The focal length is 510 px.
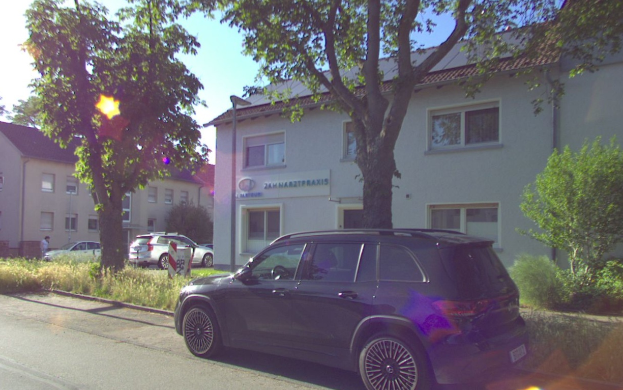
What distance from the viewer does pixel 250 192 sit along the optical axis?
65.6 ft

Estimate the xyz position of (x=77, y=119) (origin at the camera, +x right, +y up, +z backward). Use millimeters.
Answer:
(-5725, 1802, -11976)

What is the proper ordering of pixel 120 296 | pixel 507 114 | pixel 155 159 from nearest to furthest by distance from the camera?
1. pixel 120 296
2. pixel 155 159
3. pixel 507 114

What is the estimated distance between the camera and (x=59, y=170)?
120 feet

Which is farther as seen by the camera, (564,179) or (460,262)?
(564,179)

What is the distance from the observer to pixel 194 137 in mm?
13597

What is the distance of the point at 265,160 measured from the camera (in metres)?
20.0

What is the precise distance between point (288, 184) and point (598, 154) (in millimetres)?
9731

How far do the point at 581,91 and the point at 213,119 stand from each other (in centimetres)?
1349

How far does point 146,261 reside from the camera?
23662 millimetres

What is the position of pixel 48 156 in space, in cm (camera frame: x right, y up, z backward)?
(-1948, 278, -3595)

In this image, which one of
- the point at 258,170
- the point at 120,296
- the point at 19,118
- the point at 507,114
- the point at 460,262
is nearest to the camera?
the point at 460,262

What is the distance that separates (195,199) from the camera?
49041 millimetres

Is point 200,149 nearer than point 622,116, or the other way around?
point 622,116

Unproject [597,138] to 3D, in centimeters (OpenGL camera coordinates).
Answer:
(630, 119, -1207)

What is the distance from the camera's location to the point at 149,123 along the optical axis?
1117 cm

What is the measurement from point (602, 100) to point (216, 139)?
44.6ft

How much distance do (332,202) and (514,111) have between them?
6.33 meters

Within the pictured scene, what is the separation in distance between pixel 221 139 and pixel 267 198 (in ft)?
11.7

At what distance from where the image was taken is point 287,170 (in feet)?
63.0

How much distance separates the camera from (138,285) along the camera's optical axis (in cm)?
1220

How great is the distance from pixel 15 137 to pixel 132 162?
96.2 ft

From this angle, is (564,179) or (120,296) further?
(564,179)
